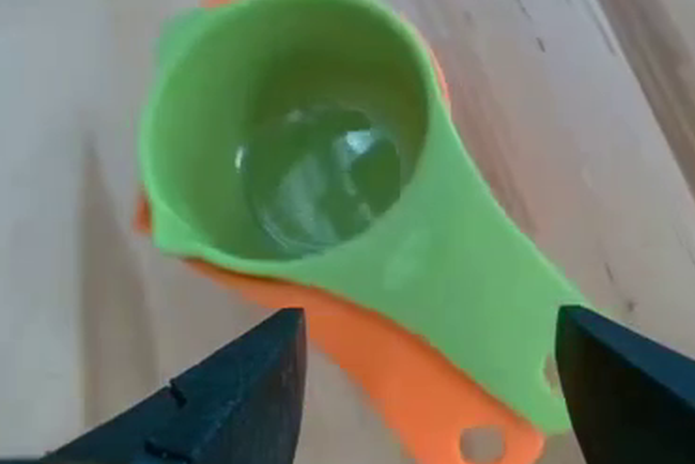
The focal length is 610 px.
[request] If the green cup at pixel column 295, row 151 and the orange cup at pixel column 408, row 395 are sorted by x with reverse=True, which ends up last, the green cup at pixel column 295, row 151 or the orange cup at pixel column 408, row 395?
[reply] The green cup
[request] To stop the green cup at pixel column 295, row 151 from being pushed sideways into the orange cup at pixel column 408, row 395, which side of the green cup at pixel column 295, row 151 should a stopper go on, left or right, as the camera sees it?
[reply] Right
